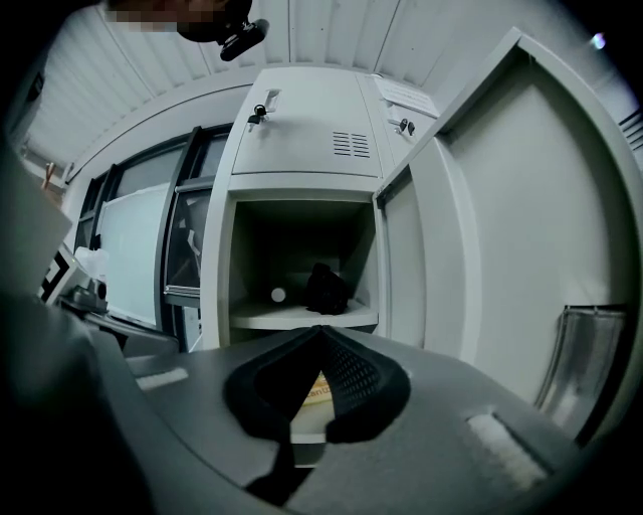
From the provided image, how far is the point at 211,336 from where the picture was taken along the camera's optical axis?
0.175 meters

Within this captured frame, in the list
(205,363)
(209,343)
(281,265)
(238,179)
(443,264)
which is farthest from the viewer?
(281,265)

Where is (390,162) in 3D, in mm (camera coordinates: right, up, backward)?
(125, 167, -241)

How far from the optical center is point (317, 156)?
0.755 ft

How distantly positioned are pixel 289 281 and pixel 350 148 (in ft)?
1.609

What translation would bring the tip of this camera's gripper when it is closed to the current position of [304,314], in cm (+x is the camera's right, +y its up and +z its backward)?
(-2.6, -6.2, -16.8)

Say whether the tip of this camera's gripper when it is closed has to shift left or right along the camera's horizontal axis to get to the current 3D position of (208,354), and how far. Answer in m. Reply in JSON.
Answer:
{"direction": "left", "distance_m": 0.045}

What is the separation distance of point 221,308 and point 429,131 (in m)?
0.325

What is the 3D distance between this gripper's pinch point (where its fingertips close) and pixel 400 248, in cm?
14.3

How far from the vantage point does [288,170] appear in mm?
222

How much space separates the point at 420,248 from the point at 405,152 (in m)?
0.233

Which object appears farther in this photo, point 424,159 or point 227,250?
point 227,250

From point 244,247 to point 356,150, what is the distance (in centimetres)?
32.4

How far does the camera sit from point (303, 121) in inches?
9.43

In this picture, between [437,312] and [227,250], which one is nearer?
[437,312]

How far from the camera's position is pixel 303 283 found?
23.19 inches

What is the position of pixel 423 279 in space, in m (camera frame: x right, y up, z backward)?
(0.102, -0.026, -0.136)

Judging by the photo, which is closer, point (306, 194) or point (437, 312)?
point (437, 312)

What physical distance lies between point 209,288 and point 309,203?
256mm

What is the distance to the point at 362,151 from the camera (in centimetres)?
23.9

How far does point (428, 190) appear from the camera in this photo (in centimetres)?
11.6

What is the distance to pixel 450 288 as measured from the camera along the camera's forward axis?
0.308 ft

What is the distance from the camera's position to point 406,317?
0.523ft

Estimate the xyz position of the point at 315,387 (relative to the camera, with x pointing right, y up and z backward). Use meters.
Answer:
(-0.014, -0.304, -0.279)

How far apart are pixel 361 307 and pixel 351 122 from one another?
39.0 cm

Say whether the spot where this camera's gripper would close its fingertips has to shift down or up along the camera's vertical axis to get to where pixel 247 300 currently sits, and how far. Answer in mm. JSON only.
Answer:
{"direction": "down", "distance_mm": 65}

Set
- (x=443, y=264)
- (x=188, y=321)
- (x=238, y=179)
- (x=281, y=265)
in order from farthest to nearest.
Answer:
(x=188, y=321) > (x=281, y=265) > (x=238, y=179) > (x=443, y=264)
